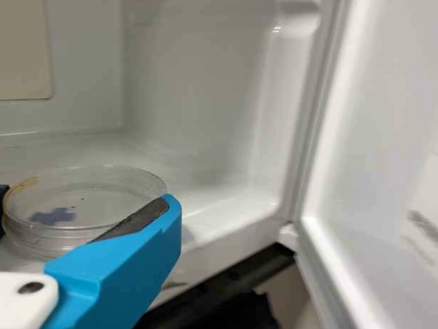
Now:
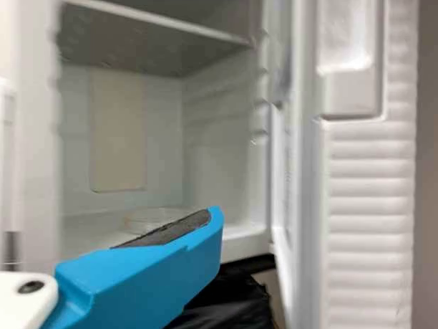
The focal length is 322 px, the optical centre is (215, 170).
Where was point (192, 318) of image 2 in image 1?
out of view
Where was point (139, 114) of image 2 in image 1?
out of view
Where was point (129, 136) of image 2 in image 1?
out of view
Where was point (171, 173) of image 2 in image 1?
[127, 52]
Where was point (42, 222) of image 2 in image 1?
out of view
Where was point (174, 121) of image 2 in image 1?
out of view
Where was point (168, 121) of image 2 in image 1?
out of view
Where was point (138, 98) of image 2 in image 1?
out of view
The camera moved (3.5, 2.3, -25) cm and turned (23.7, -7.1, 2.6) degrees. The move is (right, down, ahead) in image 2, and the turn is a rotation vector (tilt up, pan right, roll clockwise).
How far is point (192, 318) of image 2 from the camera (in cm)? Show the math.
Match in image 1: out of view, so can't triangulate
Estimated depth ≈ 35.9 cm
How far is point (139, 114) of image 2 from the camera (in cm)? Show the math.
Match in image 1: out of view, so can't triangulate
Estimated depth ≈ 58.3 cm
